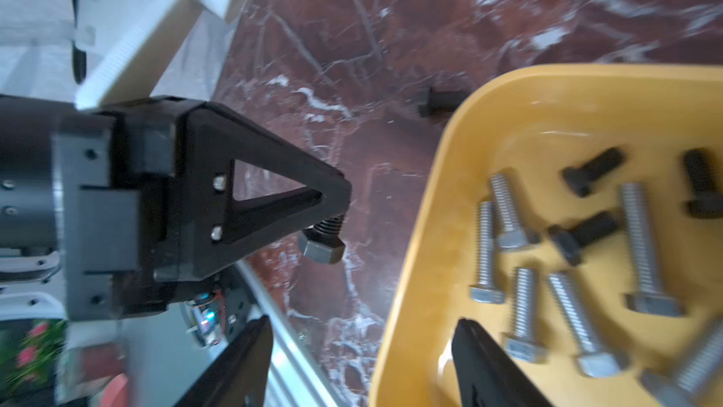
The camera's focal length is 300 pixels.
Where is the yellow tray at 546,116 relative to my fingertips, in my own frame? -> 12.3 centimetres to the right, then 2.6 centimetres up, then 12.7 centimetres forward
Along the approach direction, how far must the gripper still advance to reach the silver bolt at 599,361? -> 3.2 centimetres
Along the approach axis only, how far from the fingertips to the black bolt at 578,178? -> 9.4 centimetres
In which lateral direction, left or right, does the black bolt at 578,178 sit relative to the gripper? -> Right
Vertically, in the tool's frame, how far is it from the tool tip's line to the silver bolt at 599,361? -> 6.6 centimetres down
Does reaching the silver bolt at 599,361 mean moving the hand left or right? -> Right
